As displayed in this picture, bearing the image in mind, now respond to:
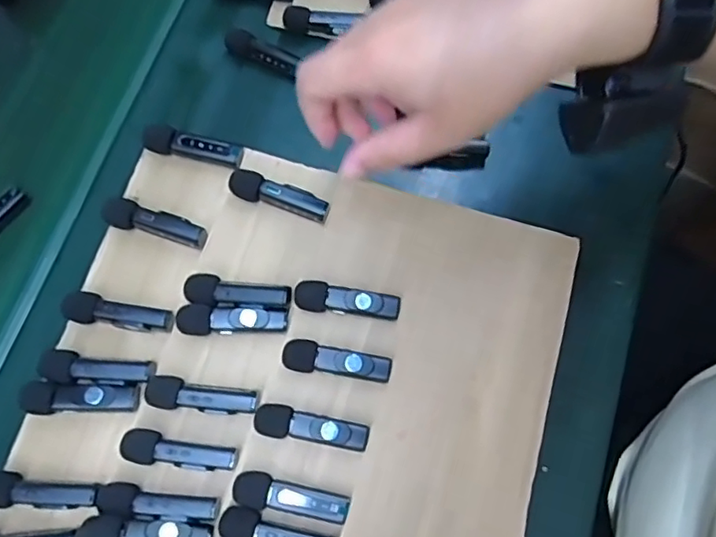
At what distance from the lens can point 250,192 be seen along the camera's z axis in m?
0.389

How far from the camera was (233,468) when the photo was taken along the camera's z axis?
13.38 inches

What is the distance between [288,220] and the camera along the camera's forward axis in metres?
0.390

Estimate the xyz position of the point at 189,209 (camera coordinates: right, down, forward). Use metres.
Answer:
(-0.111, -0.039, 0.393)

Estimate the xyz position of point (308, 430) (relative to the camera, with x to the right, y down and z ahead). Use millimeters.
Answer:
(-29, 93, 343)

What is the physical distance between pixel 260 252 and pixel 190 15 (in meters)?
0.240

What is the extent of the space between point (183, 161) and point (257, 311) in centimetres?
11.9

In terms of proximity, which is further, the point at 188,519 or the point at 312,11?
the point at 312,11

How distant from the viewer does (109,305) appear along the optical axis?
36.1 centimetres

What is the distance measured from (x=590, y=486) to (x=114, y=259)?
0.341 m

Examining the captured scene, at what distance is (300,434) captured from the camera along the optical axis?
343 millimetres

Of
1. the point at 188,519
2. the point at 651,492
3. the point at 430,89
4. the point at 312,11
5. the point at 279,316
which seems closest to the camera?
the point at 430,89

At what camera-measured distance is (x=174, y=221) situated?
376mm

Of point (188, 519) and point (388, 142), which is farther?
point (188, 519)

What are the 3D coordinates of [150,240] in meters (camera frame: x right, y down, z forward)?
(-0.134, -0.018, 0.384)

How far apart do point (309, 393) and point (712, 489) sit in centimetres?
28.1

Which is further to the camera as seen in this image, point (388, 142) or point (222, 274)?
point (222, 274)

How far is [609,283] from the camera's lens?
1.373ft

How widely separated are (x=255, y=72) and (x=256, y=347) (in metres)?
0.234

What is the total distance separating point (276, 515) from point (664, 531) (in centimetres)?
27.2

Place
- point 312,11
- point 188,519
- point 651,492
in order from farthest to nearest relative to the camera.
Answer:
point 312,11
point 651,492
point 188,519

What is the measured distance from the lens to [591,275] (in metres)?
0.417

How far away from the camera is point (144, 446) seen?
0.342m
